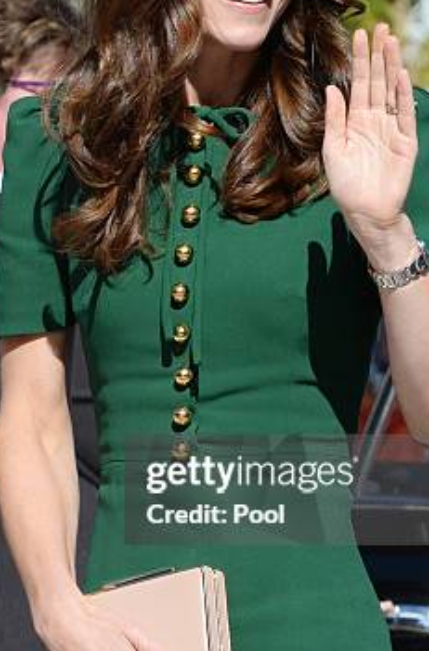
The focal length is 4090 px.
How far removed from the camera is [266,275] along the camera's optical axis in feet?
14.3

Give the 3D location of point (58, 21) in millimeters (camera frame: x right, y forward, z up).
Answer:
(-254, 6650, 496)

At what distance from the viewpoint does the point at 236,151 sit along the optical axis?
4499 mm

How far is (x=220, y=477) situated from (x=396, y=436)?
1.89m

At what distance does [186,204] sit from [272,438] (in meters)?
0.31

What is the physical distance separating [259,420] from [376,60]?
1.35 ft

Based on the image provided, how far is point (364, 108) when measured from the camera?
4253mm

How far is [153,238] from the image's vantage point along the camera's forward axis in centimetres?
446

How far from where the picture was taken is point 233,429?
4.37 metres

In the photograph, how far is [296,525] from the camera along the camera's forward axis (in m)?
4.39

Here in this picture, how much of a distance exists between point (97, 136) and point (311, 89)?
0.83ft

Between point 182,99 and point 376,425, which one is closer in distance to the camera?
point 182,99

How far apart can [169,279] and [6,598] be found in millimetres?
1391

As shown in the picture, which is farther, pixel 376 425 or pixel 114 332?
pixel 376 425

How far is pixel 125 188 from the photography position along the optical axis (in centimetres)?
450

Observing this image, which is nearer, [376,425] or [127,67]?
[127,67]

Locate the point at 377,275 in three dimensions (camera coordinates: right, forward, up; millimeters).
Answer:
(167, 4172, 51)

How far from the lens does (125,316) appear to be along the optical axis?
14.5 feet

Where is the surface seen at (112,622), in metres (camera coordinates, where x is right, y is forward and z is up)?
(-0.11, 4.22, -0.31)

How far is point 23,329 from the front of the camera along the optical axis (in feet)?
15.0

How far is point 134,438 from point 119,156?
0.32 metres
